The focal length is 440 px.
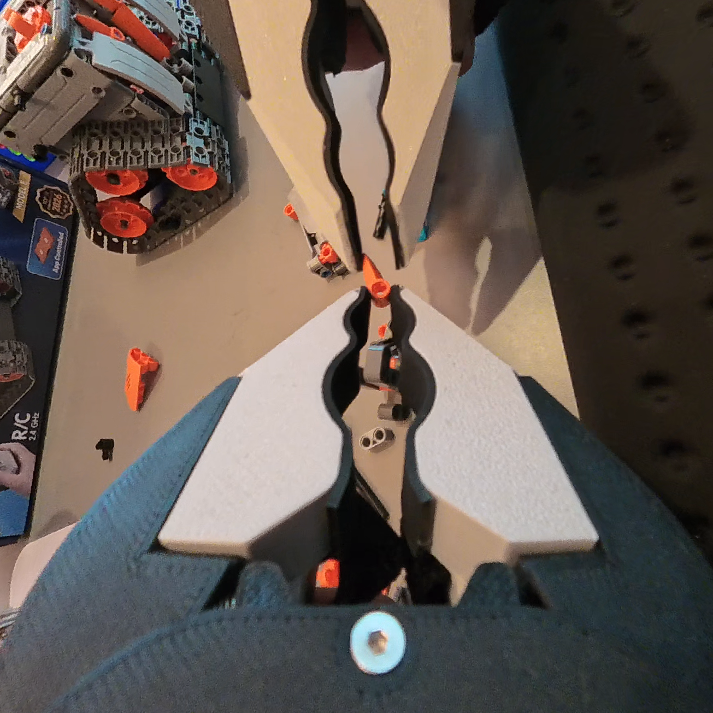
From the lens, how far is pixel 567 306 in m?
0.16

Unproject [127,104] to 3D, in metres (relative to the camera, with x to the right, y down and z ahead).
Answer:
(-0.141, -0.157, 0.276)

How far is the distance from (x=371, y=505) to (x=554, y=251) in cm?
14.0

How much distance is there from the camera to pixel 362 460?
221 mm

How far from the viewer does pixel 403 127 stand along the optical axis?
131mm

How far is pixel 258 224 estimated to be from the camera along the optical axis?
0.965 ft

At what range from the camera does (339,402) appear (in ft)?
0.34

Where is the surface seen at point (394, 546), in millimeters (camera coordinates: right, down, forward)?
(18, 84, 198)

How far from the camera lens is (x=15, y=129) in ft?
0.90

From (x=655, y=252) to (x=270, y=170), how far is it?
0.24 metres

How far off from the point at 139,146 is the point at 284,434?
275 millimetres

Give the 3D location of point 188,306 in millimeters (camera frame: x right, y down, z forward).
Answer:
(-118, -37, 321)

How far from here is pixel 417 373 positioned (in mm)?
100

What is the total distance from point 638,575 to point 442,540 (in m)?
0.03

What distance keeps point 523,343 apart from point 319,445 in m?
0.13

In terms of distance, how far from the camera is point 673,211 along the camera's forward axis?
14.3cm

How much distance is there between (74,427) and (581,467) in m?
0.41

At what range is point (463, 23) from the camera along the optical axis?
118mm
